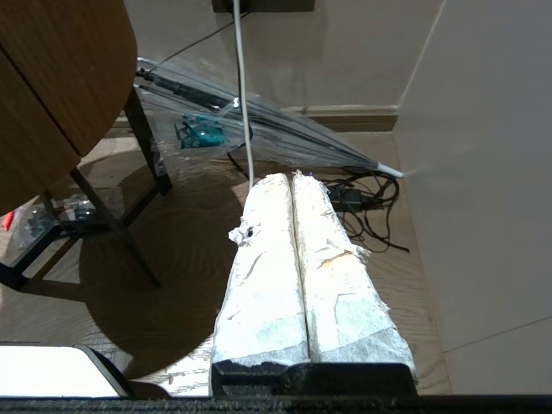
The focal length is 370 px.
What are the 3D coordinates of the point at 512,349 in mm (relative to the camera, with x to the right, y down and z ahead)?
(297, 180, 478)

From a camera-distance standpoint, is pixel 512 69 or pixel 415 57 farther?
pixel 415 57

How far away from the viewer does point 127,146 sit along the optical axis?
88.9 centimetres

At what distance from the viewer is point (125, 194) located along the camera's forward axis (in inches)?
32.63

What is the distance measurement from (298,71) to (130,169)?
1.453 feet

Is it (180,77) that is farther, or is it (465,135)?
(180,77)

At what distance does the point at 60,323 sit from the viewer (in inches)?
27.18

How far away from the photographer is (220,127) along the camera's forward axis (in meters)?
0.74

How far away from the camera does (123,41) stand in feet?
1.18

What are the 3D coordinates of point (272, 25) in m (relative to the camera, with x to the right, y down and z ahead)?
(-0.007, -0.324, 0.662)

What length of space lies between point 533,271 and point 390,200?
389mm

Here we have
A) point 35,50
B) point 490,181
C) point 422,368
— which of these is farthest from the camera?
point 422,368

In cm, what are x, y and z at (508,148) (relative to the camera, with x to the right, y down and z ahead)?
(29.0, -7.3, 47.7)

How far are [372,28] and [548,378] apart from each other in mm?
581

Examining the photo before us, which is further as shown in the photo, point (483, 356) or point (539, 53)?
point (483, 356)

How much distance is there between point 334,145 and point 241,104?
232mm

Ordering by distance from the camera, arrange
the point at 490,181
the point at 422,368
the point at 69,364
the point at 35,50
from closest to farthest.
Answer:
the point at 35,50 < the point at 69,364 < the point at 490,181 < the point at 422,368

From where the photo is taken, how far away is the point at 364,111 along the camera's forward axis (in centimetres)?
86.7

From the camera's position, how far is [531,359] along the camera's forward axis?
448 millimetres

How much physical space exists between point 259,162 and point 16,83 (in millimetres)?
628

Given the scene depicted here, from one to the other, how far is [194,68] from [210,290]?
1.460 ft

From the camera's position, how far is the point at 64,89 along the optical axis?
293 millimetres

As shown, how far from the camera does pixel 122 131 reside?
0.90 m
